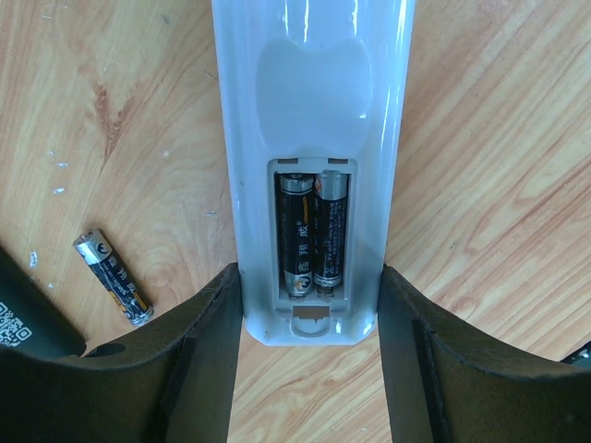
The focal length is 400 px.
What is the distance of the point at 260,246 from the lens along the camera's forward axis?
0.12 metres

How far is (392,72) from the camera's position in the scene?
99 mm

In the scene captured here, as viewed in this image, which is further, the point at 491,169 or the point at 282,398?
the point at 282,398

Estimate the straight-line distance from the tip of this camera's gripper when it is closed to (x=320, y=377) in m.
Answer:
0.07

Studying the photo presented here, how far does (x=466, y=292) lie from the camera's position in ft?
0.50

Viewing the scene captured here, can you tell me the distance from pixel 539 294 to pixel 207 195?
132 millimetres

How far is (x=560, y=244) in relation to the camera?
138mm

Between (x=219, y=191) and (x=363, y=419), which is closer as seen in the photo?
(x=219, y=191)

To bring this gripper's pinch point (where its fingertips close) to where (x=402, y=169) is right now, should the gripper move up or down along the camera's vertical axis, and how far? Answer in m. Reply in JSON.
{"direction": "up", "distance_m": 0.036}

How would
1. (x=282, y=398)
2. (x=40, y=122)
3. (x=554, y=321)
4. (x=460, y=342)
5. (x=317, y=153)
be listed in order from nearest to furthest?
(x=460, y=342), (x=317, y=153), (x=40, y=122), (x=554, y=321), (x=282, y=398)

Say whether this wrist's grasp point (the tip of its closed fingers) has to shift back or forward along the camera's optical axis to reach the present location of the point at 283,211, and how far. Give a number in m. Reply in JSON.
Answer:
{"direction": "back", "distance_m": 0.029}

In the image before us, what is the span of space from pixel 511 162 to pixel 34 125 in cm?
15.5

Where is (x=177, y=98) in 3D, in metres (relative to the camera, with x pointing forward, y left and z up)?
(0.124, 0.036, 0.038)

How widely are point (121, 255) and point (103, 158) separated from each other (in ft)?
0.13

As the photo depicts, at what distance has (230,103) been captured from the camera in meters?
0.11

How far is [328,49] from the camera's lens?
0.316 feet

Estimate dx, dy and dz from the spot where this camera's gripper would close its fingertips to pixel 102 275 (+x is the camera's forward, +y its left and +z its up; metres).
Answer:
(0.003, 0.079, -0.001)

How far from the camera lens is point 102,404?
0.04 metres

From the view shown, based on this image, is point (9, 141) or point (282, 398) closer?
point (9, 141)

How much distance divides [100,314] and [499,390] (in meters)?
0.17

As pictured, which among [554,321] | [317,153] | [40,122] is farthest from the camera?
[554,321]

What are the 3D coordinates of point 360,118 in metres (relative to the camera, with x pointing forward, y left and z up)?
(0.104, -0.017, 0.027)

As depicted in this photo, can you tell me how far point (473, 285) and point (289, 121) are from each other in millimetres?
98

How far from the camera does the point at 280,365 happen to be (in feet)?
0.60

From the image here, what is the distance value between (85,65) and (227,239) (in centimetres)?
7.1

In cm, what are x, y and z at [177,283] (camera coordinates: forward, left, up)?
(16.3, 4.7, -2.5)

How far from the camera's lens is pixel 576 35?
0.10 metres
